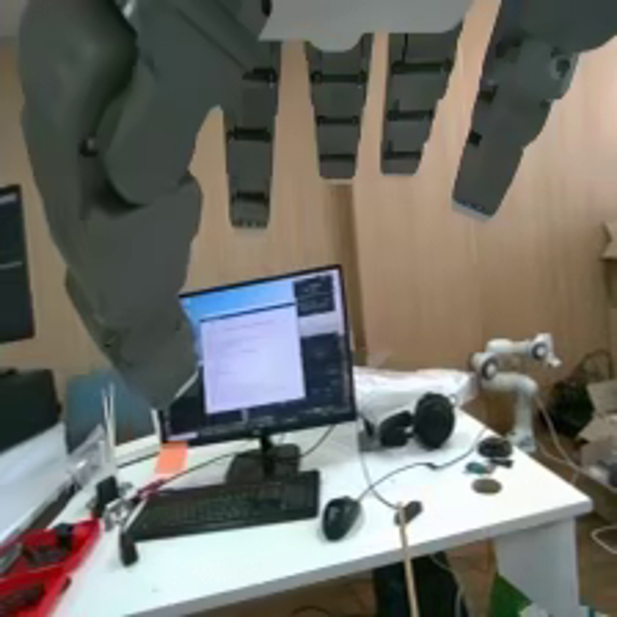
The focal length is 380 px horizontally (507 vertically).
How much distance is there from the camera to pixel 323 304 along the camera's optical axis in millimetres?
1017

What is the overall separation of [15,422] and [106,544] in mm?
447

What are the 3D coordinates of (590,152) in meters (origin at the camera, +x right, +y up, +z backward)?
(2.070, 0.867, -2.783)

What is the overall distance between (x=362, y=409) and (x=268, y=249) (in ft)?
5.500

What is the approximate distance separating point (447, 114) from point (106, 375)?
2.513m

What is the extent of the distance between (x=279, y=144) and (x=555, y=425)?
247.4cm

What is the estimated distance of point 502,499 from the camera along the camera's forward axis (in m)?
0.743

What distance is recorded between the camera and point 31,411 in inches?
42.39

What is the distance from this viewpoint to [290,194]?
102.21 inches

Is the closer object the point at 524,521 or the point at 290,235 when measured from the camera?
the point at 524,521

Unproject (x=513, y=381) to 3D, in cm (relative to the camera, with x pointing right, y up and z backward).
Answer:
(130.0, -36.1, -242.6)

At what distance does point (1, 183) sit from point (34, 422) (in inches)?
79.59

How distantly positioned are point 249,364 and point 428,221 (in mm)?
1840

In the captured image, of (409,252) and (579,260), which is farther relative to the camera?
(579,260)

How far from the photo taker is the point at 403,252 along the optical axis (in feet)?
8.203

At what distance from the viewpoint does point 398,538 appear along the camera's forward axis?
0.692 m

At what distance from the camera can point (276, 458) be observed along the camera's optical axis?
1033mm

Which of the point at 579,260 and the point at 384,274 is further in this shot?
the point at 579,260

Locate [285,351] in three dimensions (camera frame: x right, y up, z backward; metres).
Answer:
(-0.074, -0.088, -1.014)

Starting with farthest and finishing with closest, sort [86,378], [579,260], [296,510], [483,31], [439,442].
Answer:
[579,260] > [483,31] > [86,378] > [439,442] > [296,510]

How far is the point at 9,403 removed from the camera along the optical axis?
102.1 centimetres

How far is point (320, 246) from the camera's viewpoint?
2.622 metres

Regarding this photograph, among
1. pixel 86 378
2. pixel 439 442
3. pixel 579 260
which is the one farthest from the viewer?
pixel 579 260
